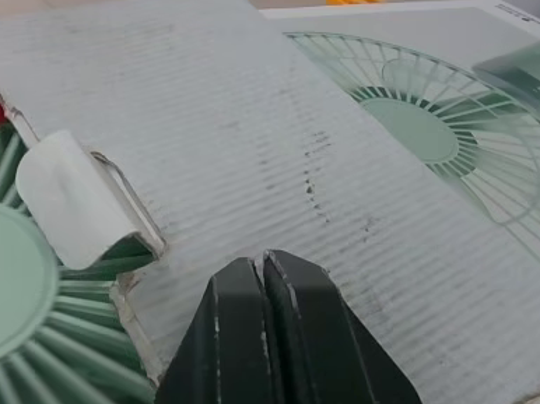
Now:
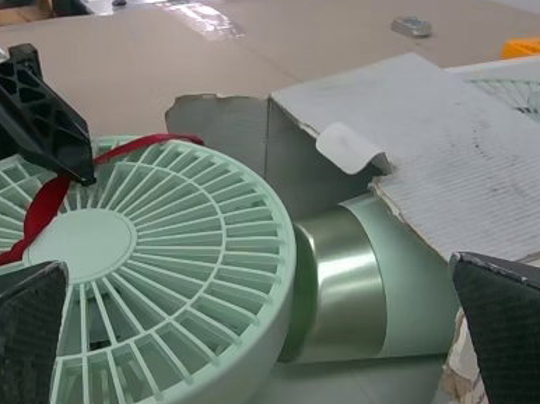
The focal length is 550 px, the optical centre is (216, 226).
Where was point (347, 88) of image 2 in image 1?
[110, 45]
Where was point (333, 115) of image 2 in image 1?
[75, 95]
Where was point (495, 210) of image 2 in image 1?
hidden
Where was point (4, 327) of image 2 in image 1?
on the gripper
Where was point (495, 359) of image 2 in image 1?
on the gripper
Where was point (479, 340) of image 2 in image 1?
on the gripper
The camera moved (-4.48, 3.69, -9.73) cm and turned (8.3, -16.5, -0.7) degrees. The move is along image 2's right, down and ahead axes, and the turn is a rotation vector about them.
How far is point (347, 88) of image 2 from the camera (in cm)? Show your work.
Same point in image 1: (110, 45)
Lens distortion: small
With the camera's turn undone = (110, 45) rotated by (-8.3, 16.5, 0.7) degrees = (273, 132)
Shift in x = 273 - 347 = -74 px
Pixels from centre = 273 - 216 = 57 px
Depth = (focal length * move right - pixels from centre * move ahead) / shift = (550 * (-4.48) - 57 * (-9.73)) / (-74) = (-2464 - (-554.61)) / (-74) = -1909.39 / (-74) = 25.8 cm
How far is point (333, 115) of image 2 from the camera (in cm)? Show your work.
Same point in image 1: (75, 95)
Lens distortion: small
With the camera's turn undone = (75, 95) rotated by (-8.3, 16.5, 0.7) degrees = (239, 179)
Shift in x = 239 - 333 = -94 px
Pixels from centre = 239 - 216 = 23 px
Depth = (focal length * move right - pixels from centre * move ahead) / shift = (550 * (-4.48) - 23 * (-9.73)) / (-94) = (-2464 - (-223.79)) / (-94) = -2240.21 / (-94) = 23.8 cm
